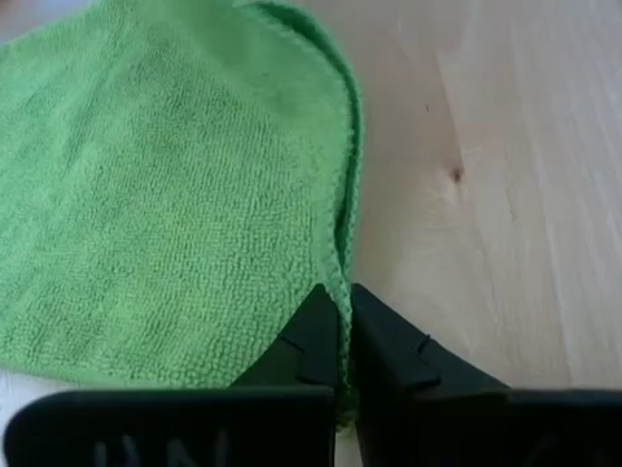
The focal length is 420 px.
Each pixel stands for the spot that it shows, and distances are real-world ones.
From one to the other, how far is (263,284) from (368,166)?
53 mm

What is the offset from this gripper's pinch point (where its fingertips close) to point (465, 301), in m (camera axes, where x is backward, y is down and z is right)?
(-0.004, -0.002, 0.035)

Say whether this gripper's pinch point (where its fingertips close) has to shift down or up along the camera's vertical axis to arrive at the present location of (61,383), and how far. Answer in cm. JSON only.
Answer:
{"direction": "down", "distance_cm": 3.4}

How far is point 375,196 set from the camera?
0.451 feet

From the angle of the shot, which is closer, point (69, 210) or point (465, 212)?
point (465, 212)

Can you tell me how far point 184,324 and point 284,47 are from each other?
115 mm

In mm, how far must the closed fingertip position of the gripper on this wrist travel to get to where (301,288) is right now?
21

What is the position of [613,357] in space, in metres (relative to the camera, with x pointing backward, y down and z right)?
(-0.098, 0.029, 0.070)

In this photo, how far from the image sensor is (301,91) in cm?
16.1

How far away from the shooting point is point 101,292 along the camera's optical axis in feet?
0.500

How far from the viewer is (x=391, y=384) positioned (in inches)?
2.46

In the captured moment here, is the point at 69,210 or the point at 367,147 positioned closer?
the point at 367,147

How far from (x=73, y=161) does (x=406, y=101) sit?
148 mm

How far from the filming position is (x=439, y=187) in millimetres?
130

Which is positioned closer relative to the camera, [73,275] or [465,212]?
[465,212]

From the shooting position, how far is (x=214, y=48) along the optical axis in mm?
183

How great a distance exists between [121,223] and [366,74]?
0.111 metres

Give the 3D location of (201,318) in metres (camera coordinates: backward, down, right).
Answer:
(-0.135, 0.028, -0.036)

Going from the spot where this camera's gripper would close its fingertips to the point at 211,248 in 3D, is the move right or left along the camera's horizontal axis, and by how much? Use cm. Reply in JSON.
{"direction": "left", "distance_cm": 4.1}

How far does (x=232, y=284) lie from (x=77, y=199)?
0.296 ft

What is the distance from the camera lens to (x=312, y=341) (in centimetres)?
7.4

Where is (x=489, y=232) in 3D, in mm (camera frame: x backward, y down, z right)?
(-119, 0, 50)

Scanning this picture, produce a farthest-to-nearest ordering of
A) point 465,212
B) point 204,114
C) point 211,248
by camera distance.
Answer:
1. point 204,114
2. point 211,248
3. point 465,212

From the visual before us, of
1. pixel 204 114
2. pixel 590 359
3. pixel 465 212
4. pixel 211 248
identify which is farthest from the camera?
pixel 204 114

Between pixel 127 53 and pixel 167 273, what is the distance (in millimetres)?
123

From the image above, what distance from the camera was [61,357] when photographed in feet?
0.474

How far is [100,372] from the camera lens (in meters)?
0.137
